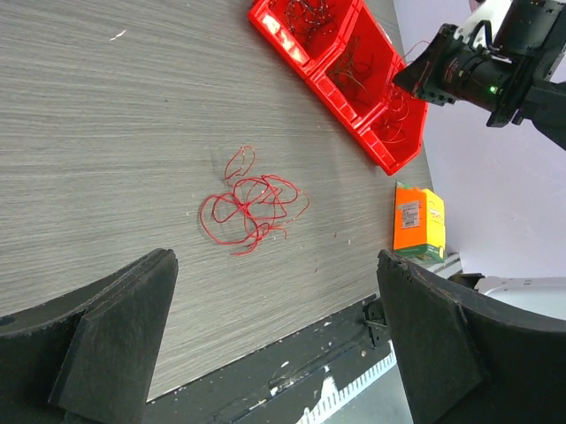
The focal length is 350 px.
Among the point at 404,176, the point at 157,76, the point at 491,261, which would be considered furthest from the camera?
the point at 491,261

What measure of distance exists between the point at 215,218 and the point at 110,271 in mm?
125

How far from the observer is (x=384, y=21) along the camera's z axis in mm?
783

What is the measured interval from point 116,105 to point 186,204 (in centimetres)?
12.3

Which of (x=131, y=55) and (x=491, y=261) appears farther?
(x=491, y=261)

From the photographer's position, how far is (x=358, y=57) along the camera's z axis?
2.085 ft

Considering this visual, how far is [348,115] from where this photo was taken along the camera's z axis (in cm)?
55.7

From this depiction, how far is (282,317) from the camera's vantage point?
45.1 centimetres

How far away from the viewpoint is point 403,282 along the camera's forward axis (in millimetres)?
118

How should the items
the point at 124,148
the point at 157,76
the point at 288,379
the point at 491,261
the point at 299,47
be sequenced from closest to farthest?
the point at 124,148, the point at 157,76, the point at 288,379, the point at 299,47, the point at 491,261

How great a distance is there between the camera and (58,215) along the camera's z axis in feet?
0.99

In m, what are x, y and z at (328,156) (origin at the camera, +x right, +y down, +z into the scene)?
(0.073, -0.093, 0.566)

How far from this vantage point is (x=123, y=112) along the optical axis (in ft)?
1.16

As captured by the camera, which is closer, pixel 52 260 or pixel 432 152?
pixel 52 260

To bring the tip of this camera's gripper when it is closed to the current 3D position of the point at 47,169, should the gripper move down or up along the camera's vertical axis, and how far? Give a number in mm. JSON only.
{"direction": "up", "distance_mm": 58}

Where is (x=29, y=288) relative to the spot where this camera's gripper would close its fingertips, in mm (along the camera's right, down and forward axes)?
(-205, 43, 131)

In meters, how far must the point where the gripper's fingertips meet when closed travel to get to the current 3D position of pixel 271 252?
0.31

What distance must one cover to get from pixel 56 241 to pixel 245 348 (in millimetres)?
230

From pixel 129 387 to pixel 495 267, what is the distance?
0.90 metres

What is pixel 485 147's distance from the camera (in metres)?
0.76

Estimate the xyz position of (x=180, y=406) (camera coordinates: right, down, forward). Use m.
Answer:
(-0.103, 0.194, 0.345)

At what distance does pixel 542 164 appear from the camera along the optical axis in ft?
2.29

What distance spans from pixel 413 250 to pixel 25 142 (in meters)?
0.57

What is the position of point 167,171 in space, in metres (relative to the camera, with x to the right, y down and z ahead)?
(-0.126, -0.046, 0.377)

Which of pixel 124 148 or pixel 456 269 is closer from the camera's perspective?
pixel 124 148

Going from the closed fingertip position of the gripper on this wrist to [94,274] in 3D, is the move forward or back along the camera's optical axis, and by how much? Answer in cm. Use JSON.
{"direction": "forward", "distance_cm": 16.5}

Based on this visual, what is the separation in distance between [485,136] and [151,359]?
0.84m
